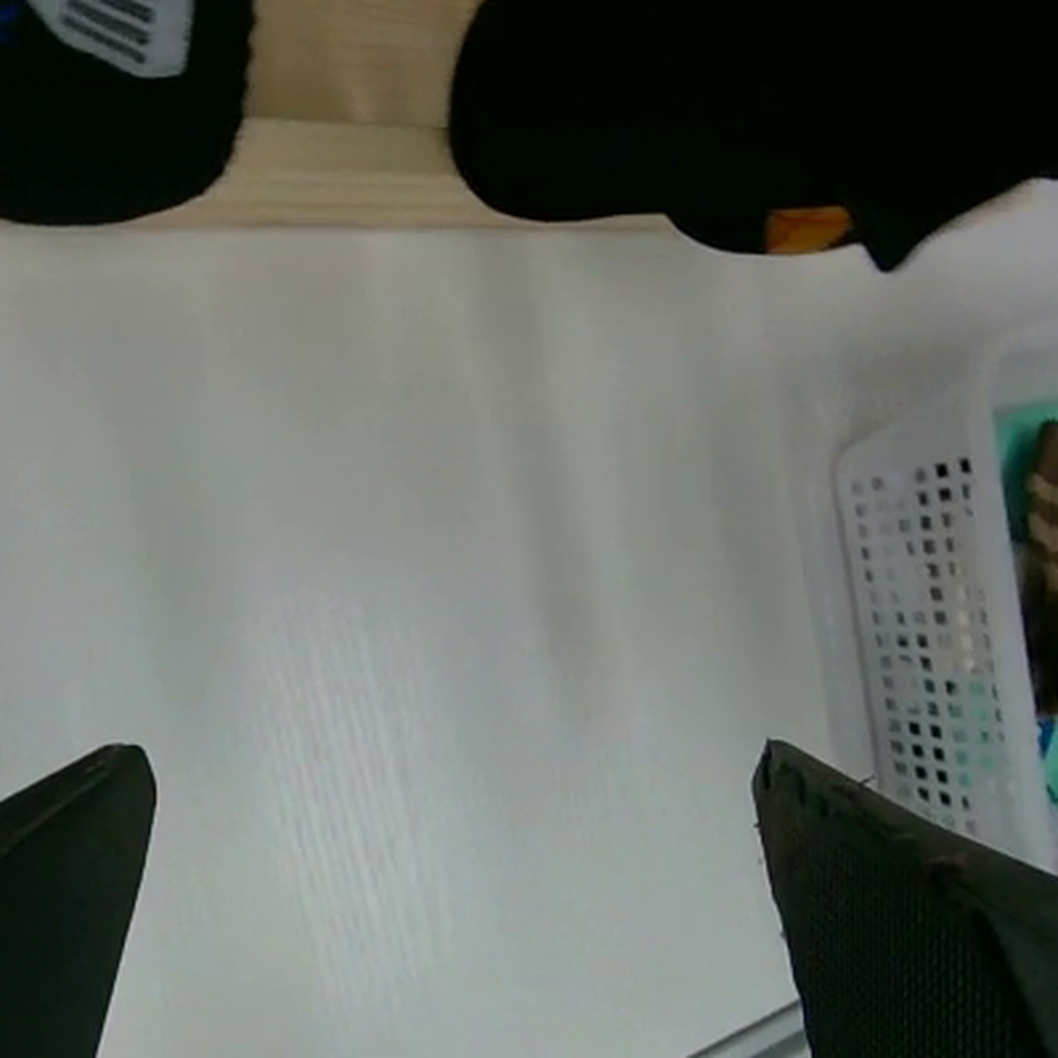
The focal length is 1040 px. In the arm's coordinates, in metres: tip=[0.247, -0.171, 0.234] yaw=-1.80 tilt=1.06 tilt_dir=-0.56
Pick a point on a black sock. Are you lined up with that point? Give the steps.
Black sock: at (88, 117)
Going straight down, the gripper lands at: (124, 755)
Gap right in the picture ≈ -0.029 m
Gap up in the picture ≈ 0.174 m
Picture right, in the arm's axes = (cos(yaw), sin(yaw)) = (cos(-1.80), sin(-1.80)) = (-0.227, -0.974)
Picture up, in the arm's axes = (-sin(yaw), cos(yaw)) = (0.974, -0.227)
Move = gap right * picture right + gap up * picture up = -0.029 * (-0.227, -0.974) + 0.174 * (0.974, -0.227) = (0.176, -0.011) m
Goal = tip + move = (0.247, -0.171) + (0.176, -0.011) = (0.423, -0.182) m
Length of the move = sqrt(0.176^2 + (-0.011)^2) = 0.176 m
Lined up (within 0.02 m)? 0.176 >= 0.02, so no
